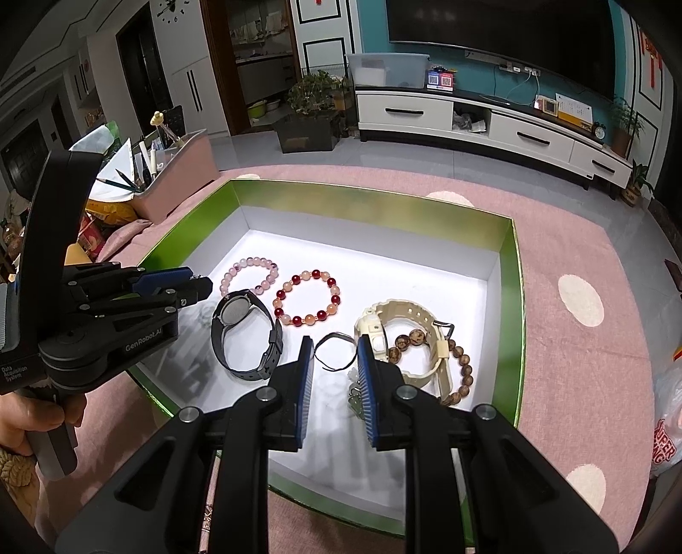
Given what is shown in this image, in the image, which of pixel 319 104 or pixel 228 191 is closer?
pixel 228 191

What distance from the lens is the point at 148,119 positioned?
247.1 centimetres

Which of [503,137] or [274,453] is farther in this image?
[503,137]

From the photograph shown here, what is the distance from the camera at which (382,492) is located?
4.67 inches

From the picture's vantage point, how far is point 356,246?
253 mm

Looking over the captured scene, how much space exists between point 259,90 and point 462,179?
8.772ft

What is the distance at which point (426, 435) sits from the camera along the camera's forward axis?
59 mm

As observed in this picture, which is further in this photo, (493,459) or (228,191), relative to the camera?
(228,191)

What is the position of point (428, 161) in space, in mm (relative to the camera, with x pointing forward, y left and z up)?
(1350, -527, 664)

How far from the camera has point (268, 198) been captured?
0.834 feet

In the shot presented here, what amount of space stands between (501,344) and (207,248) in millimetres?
273

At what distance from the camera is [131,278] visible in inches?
5.98

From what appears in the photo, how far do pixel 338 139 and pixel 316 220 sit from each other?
5.353 feet

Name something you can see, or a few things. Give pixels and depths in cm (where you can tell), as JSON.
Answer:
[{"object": "cream watch", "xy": [373, 324], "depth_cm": 15.6}, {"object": "brown wooden bead bracelet", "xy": [466, 369]}, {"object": "green pendant", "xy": [353, 399], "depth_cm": 15.9}]

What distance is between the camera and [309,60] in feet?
4.817

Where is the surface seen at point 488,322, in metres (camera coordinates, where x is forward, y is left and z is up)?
(0.178, -0.117, -0.035)

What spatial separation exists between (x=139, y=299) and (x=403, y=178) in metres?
0.346

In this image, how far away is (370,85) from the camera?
129.5 centimetres
